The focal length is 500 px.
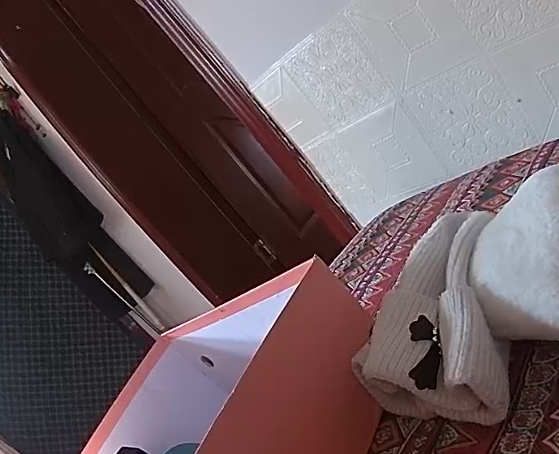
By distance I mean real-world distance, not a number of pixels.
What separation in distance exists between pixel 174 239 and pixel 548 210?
1600 mm

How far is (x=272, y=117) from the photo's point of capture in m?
1.055

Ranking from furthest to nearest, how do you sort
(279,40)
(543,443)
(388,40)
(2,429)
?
(2,429) > (279,40) > (388,40) > (543,443)

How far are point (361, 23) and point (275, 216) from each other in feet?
4.227

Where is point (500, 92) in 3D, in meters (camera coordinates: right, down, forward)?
(0.327, -0.216, 0.695)

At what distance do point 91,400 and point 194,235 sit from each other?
112.1 centimetres

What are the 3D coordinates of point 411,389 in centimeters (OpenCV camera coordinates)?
(9.0, 11.2, 32.4)

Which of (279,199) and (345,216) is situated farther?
(279,199)

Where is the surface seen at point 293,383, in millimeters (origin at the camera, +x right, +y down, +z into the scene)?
(9, 115, 357)

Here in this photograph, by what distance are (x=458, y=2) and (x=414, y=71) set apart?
0.155 m

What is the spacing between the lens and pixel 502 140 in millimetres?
745

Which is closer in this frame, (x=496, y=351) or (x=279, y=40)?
(x=496, y=351)

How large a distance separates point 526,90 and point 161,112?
1.458 meters

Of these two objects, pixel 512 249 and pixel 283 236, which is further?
pixel 283 236

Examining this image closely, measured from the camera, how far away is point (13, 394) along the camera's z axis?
2.106 meters

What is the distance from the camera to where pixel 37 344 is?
88.16 inches

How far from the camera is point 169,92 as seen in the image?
1.888 metres

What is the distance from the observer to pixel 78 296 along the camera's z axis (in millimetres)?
2383

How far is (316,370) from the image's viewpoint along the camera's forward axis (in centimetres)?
37.4

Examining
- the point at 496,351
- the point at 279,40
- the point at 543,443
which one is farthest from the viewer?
the point at 279,40

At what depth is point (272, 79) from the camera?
980mm

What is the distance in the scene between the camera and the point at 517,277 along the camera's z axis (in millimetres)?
294

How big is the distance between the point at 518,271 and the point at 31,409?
96.09 inches
